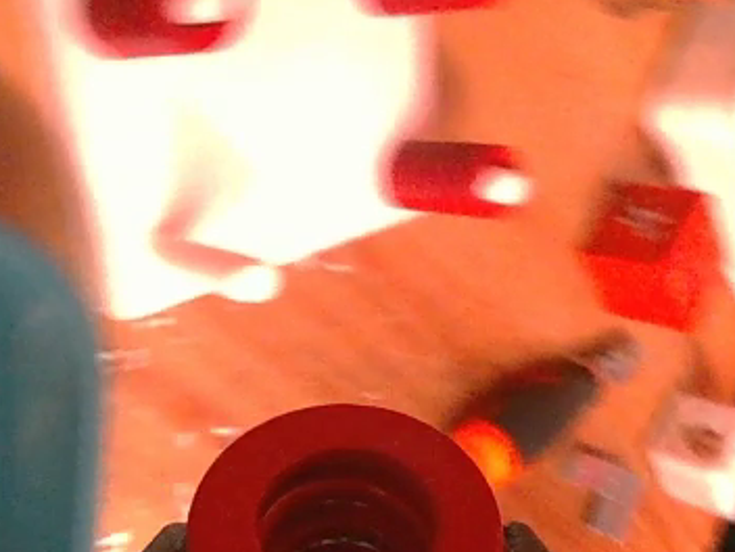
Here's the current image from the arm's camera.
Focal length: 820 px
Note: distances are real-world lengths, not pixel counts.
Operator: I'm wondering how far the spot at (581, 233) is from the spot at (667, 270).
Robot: approximately 59 mm
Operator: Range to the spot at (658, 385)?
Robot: approximately 590 mm
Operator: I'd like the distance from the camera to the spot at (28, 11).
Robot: approximately 252 mm
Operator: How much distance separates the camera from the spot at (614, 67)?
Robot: approximately 484 mm
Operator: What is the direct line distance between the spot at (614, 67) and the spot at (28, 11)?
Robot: approximately 345 mm
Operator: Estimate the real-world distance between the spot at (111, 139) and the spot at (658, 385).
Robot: approximately 455 mm
